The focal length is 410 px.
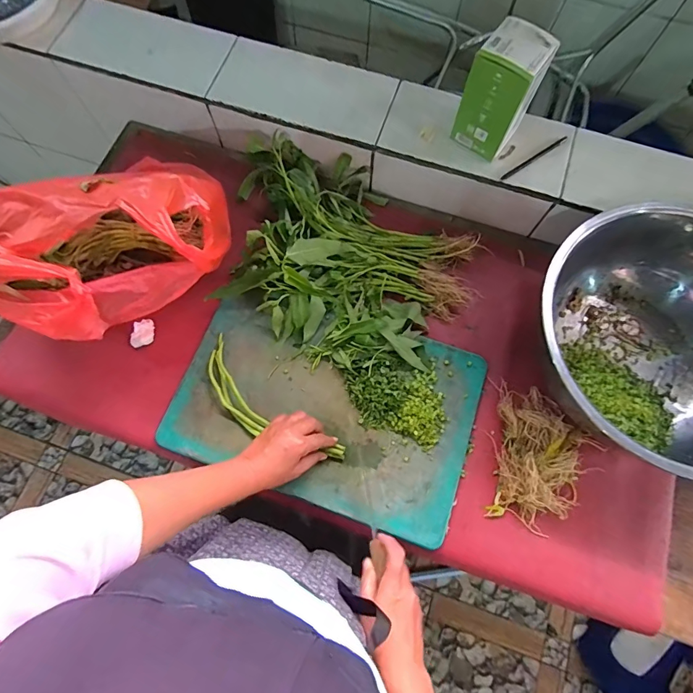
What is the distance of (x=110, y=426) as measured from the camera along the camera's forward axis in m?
0.621

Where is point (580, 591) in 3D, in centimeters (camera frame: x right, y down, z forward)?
(32.1, 33.6, 55.7)

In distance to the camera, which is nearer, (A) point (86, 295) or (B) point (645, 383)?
(A) point (86, 295)

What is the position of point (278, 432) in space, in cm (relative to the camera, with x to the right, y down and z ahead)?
(-9.0, 11.3, 53.4)

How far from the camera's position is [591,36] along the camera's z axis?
3.965 ft

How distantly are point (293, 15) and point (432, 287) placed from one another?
1508 millimetres

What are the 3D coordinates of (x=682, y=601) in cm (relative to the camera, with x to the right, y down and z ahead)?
(45.5, 34.6, 54.9)

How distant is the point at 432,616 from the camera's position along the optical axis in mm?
1160

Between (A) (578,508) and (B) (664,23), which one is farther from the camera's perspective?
(B) (664,23)

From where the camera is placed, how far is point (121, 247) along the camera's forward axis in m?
0.614

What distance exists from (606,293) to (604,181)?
18.2 cm

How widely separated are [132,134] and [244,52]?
0.886ft

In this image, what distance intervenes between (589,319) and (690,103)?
3.998 feet

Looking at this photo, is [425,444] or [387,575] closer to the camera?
[387,575]

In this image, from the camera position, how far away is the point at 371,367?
62.1 centimetres

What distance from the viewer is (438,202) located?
0.731 meters

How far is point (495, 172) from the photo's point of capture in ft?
2.087

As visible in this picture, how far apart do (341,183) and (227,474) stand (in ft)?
1.700

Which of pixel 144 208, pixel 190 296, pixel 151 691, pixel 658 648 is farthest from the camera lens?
pixel 658 648

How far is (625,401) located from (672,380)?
5.26 inches

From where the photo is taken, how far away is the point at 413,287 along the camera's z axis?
0.669 metres

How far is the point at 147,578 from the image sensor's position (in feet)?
0.709

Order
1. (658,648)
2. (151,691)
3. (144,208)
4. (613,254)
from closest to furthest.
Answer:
(151,691) → (144,208) → (613,254) → (658,648)
